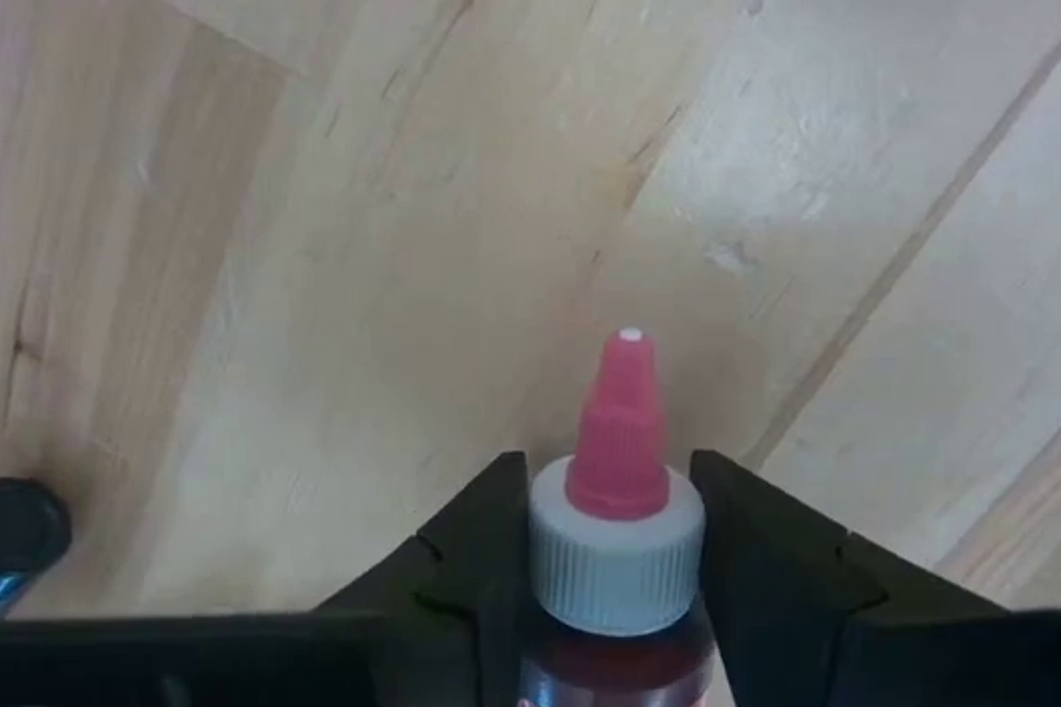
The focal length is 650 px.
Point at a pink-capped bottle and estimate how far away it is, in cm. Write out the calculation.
Location: (617, 661)
Edges: (532, 521), (704, 529)
Apparent size = sqrt((704 - 532)**2 + (529 - 521)**2) = 172 px
Real size ~ 2.4 cm
Distance from the camera = focal length * real size / apparent size = 650 * 2.4 / 172 = 9.1 cm
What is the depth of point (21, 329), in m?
0.10
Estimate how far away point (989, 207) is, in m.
0.10
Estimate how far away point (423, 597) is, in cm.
6.0
